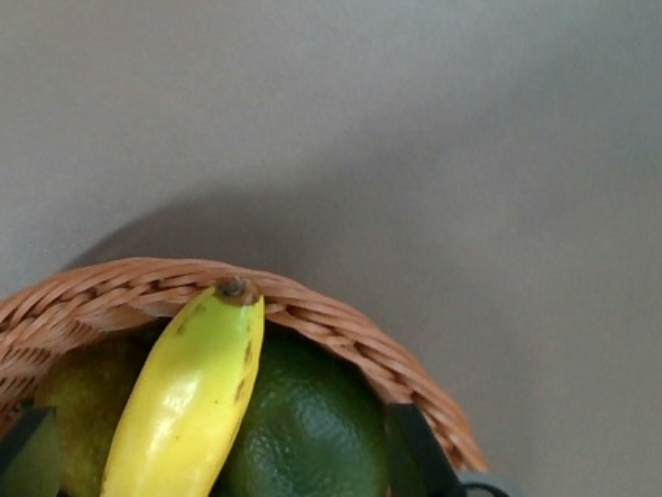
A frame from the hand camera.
Suppose the green lime-like fruit @ [306, 469] is moved to where the banana now sits. Which way does it go in the image, right or left?
Answer: Left.
Suppose the image is a map with north at the bottom. Is the banana north of the green lime-like fruit @ [306, 469]?
Answer: No.
If the photo were read like a map with north at the top, which of the green lime-like fruit @ [306, 469] or the banana would be further north?
Answer: The banana.
If the gripper were directly over the green lime-like fruit @ [306, 469] but should be over the banana, which way should it shift to correct the error, right or left?
Answer: Left.
